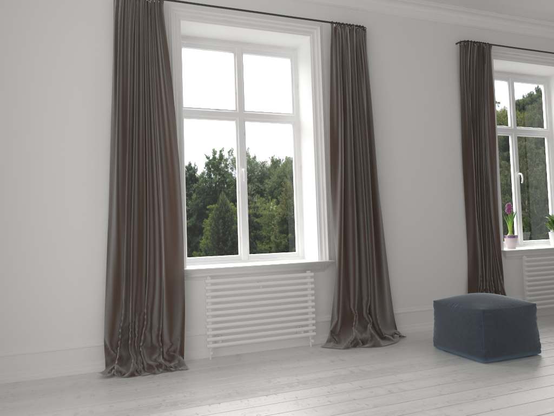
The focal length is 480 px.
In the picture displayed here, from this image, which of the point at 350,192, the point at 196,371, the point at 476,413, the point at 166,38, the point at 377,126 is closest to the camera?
the point at 476,413

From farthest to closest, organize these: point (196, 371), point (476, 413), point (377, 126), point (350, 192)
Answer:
point (377, 126) > point (350, 192) > point (196, 371) > point (476, 413)

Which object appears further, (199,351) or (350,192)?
(350,192)

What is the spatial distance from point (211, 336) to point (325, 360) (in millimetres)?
855

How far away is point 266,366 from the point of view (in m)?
3.34

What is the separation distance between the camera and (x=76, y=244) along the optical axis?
3368 millimetres

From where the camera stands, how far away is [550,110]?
18.1 feet

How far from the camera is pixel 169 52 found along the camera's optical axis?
3.67m

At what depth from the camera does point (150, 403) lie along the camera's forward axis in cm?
268

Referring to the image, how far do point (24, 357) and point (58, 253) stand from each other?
0.71 metres

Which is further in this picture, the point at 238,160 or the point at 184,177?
the point at 238,160

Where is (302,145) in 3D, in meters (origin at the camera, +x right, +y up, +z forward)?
(0.23, 0.56, 4.32)

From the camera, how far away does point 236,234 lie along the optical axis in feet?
13.6

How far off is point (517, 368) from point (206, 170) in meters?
2.73

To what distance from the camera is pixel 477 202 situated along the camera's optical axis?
15.0ft

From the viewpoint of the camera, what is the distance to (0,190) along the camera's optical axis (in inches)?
127

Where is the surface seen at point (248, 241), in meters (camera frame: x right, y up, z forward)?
(-0.25, -0.29, 4.17)

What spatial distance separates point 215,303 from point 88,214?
1.14 m

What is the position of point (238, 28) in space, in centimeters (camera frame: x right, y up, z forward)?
(-32, 147, 394)

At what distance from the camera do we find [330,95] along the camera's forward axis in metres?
4.05

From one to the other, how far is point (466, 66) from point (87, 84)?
3.40 metres

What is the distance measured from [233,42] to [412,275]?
8.60 ft

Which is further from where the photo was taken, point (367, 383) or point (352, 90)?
point (352, 90)
